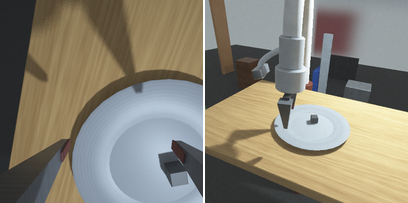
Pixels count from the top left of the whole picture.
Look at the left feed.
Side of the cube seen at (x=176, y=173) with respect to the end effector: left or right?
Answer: Right
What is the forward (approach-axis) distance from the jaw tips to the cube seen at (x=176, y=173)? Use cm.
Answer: 4.0 centimeters
